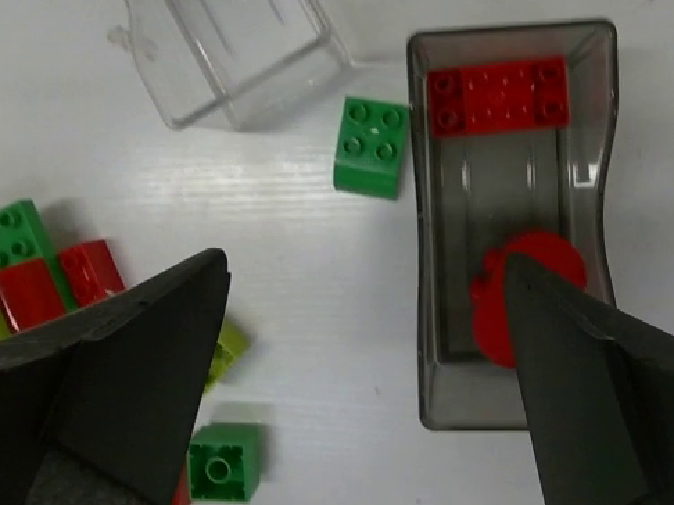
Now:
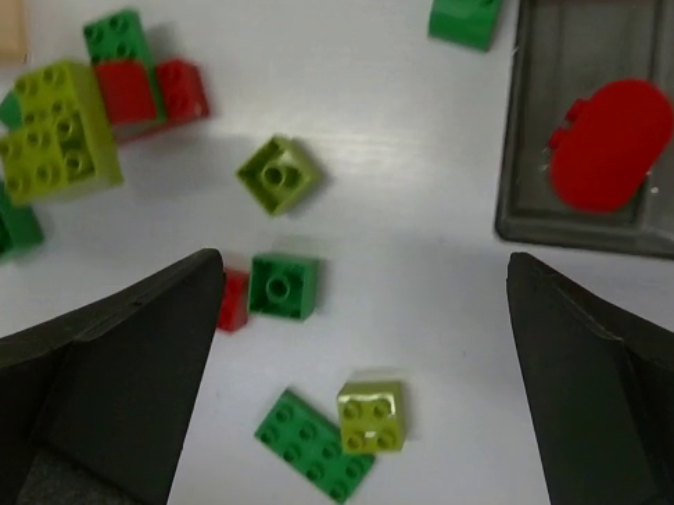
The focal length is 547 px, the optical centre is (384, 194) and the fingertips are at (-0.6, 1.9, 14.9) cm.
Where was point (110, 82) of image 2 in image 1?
[7, 292]
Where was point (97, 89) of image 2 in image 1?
out of view
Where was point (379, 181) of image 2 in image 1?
[306, 340]
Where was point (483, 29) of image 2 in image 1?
[388, 181]
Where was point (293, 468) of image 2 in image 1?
out of view
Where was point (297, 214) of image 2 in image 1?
[230, 380]
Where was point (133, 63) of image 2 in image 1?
[32, 259]
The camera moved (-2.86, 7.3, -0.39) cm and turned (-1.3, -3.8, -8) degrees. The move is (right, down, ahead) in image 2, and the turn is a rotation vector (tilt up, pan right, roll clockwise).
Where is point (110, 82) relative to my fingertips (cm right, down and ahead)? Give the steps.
In image 1: (7, 292)
Lens distortion: small
With the camera's turn undone = (7, 292) rotated by (1.3, 3.8, 8) degrees = (51, 227)
Disparity in y = 227 - 82 = 145 px
Pixels from centre = 227 - 194 = 33 px
Depth = (focal length * move down - pixels from centre * move ahead) / disparity = (547 * 7.3 - 33 * (-0.39)) / 145 = (3993.1 - (-12.87)) / 145 = 4005.97 / 145 = 27.6 cm
Right of the camera: about -14.0 cm
Down from the camera: about -5.7 cm
From the fingertips = (right, down, depth) - fingertips = (-14.0, -5.7, 27.6) - (-0.6, 1.9, 14.9) = (-13.4, -7.6, 12.7) cm
If I closed now, would that point be between the fingertips? no
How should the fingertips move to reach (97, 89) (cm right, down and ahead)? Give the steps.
In image 1: out of view, so can't triangulate
Estimated depth: about 27.1 cm
Right of the camera: about -14.4 cm
Down from the camera: about -5.3 cm
From the fingertips = (right, down, depth) - fingertips = (-14.4, -5.3, 27.1) - (-0.6, 1.9, 14.9) = (-13.8, -7.2, 12.2) cm
If I closed now, would that point be between the fingertips? no
